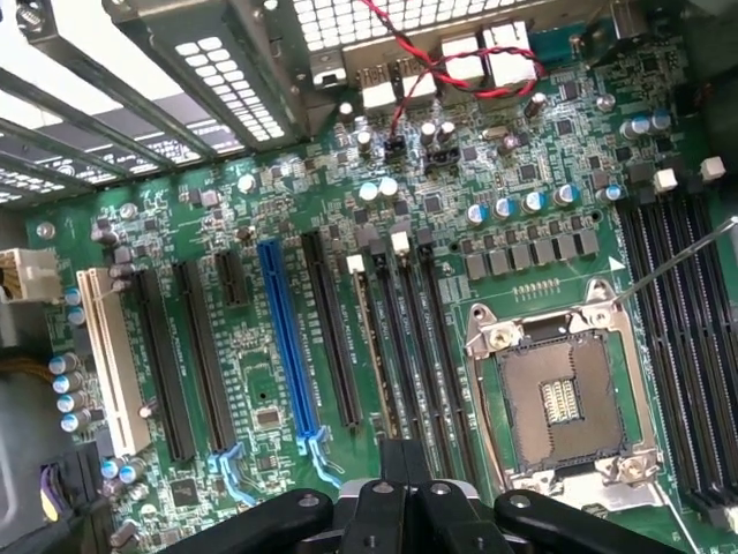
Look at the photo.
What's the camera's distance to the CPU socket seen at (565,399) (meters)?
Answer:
0.209
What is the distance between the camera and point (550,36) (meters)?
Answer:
0.197
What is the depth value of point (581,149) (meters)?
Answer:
0.209
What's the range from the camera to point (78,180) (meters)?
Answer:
0.203
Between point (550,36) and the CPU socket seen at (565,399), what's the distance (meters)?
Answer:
0.163
